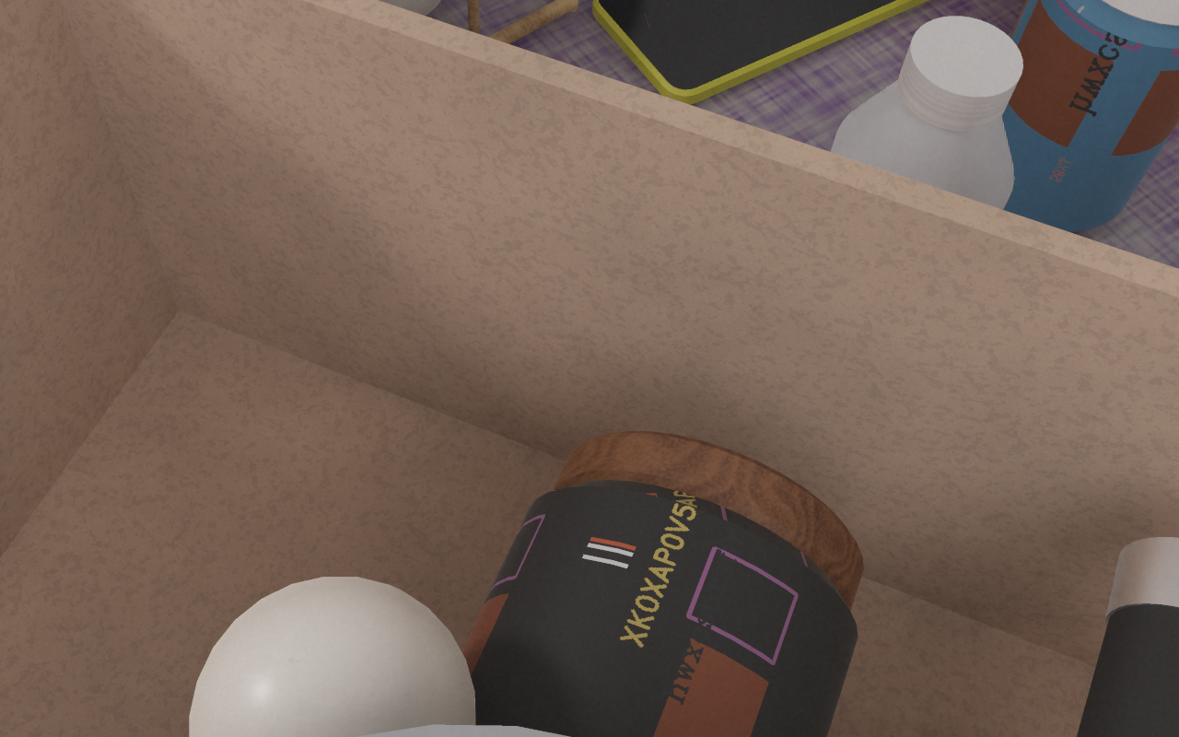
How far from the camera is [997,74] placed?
0.337 m

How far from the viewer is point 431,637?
0.252m

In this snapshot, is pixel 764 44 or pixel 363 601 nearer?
pixel 363 601

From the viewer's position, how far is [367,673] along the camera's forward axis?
0.780 ft

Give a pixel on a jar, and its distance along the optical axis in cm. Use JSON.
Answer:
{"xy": [669, 600], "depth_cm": 27.9}

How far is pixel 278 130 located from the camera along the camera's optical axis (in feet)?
1.096

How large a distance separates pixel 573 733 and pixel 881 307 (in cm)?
11.9

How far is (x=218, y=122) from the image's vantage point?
342 mm

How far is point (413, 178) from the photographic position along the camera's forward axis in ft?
1.075

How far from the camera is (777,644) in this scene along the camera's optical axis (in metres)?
0.283

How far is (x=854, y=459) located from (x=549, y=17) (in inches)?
10.15

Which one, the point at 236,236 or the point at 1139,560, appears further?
the point at 236,236

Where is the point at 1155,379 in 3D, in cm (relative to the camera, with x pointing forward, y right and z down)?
(28.0, 12.4, 0.2)

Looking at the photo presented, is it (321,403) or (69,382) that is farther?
(321,403)

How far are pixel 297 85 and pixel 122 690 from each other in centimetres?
18.4

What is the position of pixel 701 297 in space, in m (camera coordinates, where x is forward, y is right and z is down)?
(0.320, 0.028, -0.018)

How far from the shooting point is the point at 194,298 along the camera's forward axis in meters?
0.430

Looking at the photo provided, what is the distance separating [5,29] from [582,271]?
15.2cm
